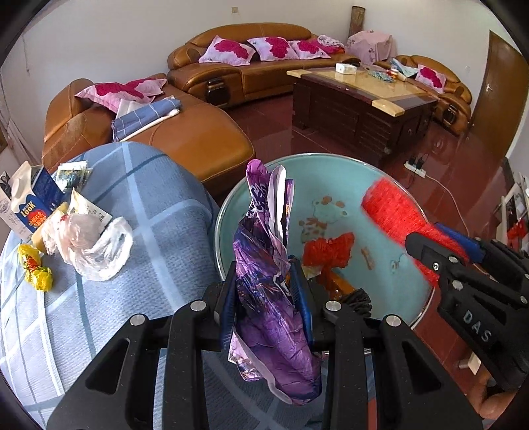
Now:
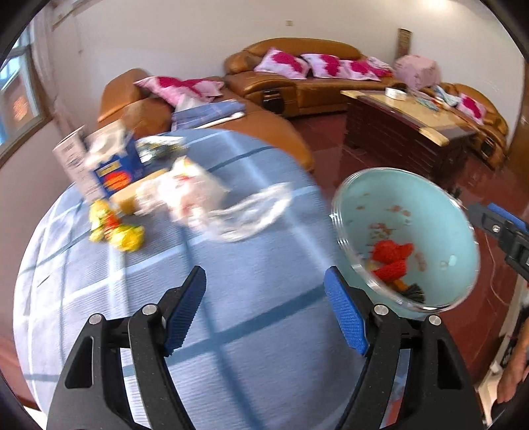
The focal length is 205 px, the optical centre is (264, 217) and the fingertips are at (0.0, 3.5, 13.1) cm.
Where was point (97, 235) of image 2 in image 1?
[28, 277]
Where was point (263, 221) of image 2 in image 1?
[120, 258]
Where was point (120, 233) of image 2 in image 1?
[35, 276]
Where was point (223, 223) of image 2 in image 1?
[94, 262]
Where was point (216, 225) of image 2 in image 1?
[90, 264]
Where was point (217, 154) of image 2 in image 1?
[112, 174]
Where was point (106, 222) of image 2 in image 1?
[28, 265]
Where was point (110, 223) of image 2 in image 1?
[30, 266]
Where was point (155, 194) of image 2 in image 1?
[51, 235]
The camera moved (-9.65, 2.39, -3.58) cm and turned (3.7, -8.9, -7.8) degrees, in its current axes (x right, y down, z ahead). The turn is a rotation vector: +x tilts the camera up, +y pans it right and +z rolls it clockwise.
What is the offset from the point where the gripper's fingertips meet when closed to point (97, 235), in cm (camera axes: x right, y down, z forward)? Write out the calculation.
Match in image 1: (28, 277)
Lens distortion: too large to triangulate
Depth ≈ 19.9 cm
Right of the camera ≈ -21.8 cm
Down from the camera ≈ 2.4 cm
From the fingertips = (right, down, depth) − fingertips = (-21.8, 2.4, 19.9) − (0.0, 3.5, 13.1) = (-21.8, -1.1, 6.8) cm
If I closed now, would that point be between the fingertips? no
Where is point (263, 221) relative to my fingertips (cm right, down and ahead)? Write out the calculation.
Match in image 1: (120, 258)
Lens distortion: too large to triangulate
Depth ≈ 18.1 cm
Right of the camera = (x − centre x) × depth / focal length = (263 − 264) × 18.1 / 205 = -0.1 cm
Down from the camera = (y − centre y) × depth / focal length = (221 − 217) × 18.1 / 205 = 0.4 cm
From the fingertips = (right, down, depth) − fingertips = (-0.1, 0.4, 18.1) − (0.0, 3.5, 13.1) = (-0.1, -3.1, 5.0) cm
If I closed now, would that point be between the fingertips? no
